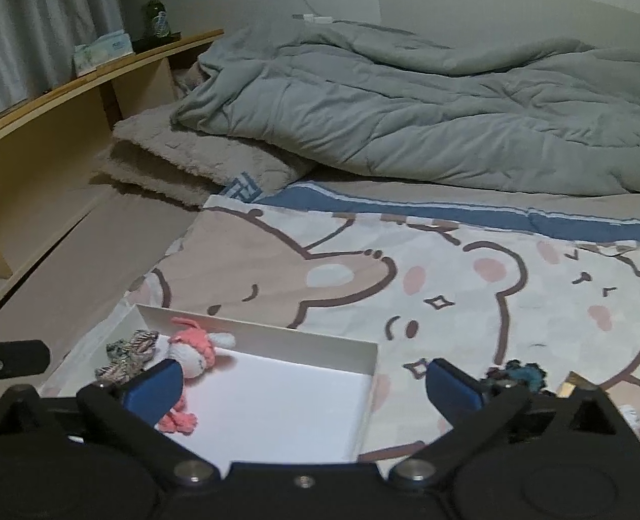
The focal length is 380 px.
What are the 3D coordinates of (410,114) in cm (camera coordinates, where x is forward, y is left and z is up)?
(69.8, -17.9, 28.8)

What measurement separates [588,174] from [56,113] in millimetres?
1309

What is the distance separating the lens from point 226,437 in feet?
1.094

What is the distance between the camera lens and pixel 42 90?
82.3cm

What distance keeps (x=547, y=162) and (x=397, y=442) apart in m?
0.595

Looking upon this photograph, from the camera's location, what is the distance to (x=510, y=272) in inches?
18.03

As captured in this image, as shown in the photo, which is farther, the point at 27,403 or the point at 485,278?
the point at 485,278

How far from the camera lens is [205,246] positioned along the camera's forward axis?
1.878 feet

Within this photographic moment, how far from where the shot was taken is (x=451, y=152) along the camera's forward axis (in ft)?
2.181

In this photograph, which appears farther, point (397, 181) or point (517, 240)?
point (397, 181)

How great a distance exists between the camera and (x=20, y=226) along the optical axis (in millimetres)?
726

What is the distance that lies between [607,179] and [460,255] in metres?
0.421

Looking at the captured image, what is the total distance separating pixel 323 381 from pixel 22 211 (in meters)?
0.884

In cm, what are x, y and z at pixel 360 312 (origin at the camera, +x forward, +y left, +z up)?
(45.3, -4.9, -6.3)

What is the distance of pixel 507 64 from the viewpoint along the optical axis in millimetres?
819

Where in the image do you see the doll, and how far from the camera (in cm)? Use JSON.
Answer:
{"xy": [193, 353], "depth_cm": 37.5}

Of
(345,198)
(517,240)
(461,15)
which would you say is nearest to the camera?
(517,240)

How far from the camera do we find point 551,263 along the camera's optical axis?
45.7cm
